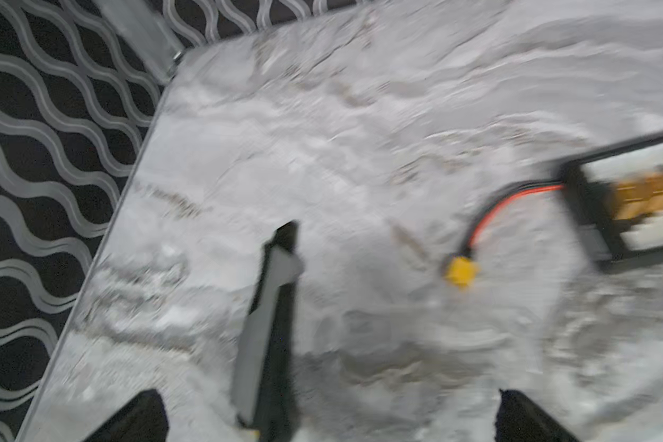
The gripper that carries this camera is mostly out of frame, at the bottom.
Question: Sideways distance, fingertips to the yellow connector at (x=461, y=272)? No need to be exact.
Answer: 8 cm to the right

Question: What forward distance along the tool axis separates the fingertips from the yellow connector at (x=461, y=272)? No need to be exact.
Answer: around 12 cm

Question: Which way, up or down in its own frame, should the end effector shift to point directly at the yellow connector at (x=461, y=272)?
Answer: down

